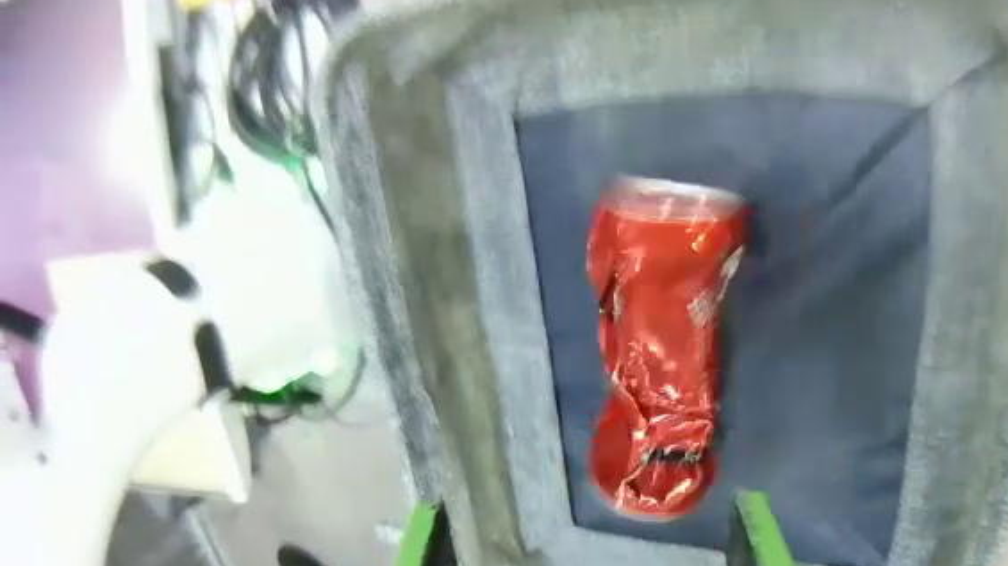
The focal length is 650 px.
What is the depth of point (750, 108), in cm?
21.5
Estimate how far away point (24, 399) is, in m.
0.28
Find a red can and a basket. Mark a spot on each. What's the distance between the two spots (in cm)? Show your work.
Red can: pixel (664, 345), depth ≈ 22.9 cm
Basket: pixel (414, 290), depth ≈ 24.6 cm
Difference across the image ≈ 9.6 cm
Depth difference = 24.6 - 22.9 = 1.7 cm
Straight-line distance = √(difference across the image² + depth difference²) = √(9.6² + 1.7²) = 9.7 cm
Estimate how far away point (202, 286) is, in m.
0.40
